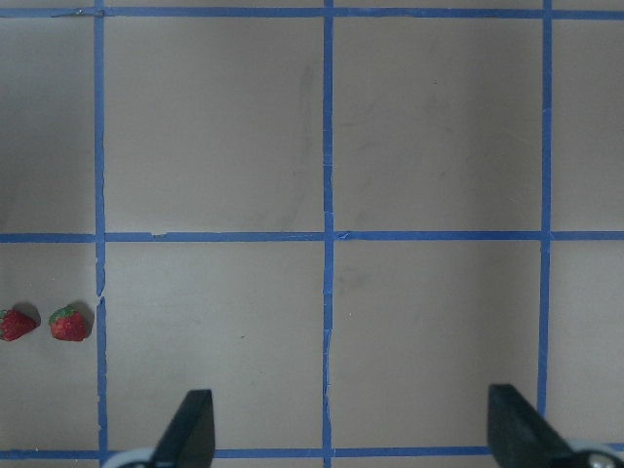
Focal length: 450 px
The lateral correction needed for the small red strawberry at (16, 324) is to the left.
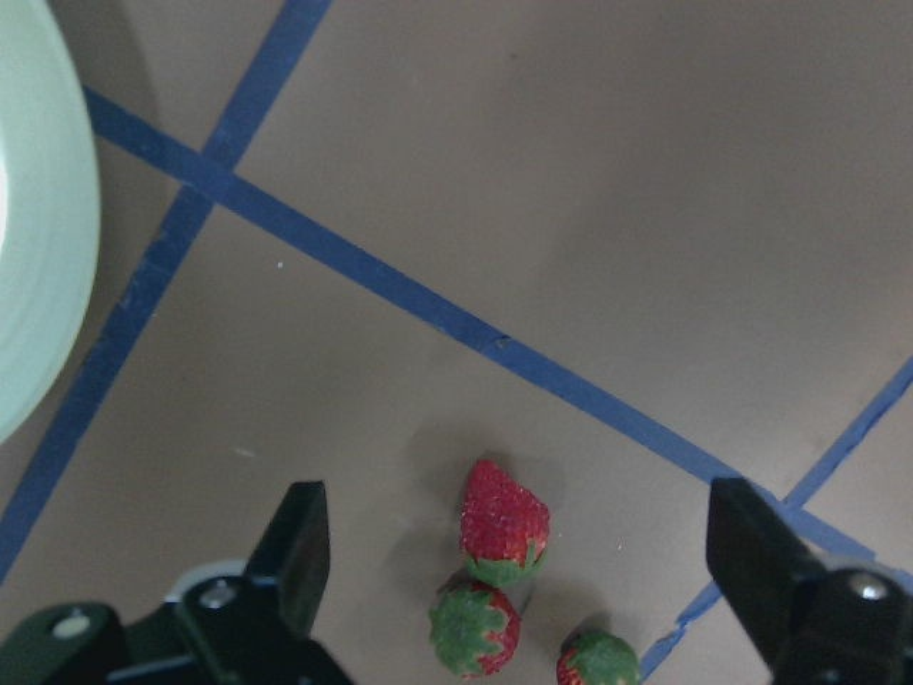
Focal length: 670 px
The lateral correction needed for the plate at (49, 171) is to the left.
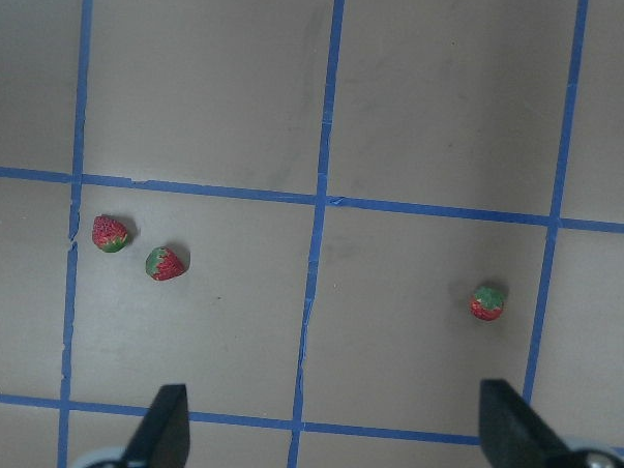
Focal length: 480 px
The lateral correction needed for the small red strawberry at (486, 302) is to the right.
